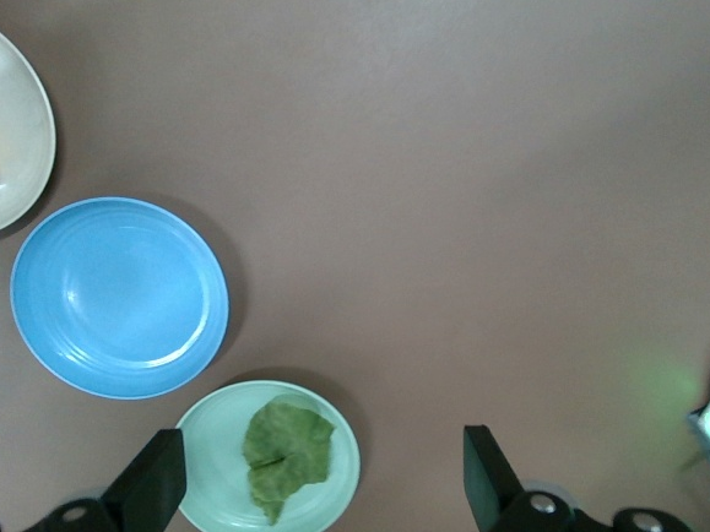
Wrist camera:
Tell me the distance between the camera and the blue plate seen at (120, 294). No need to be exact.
455 mm
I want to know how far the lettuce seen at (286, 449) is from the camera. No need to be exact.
497 mm
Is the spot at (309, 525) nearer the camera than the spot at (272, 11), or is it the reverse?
The spot at (272, 11)
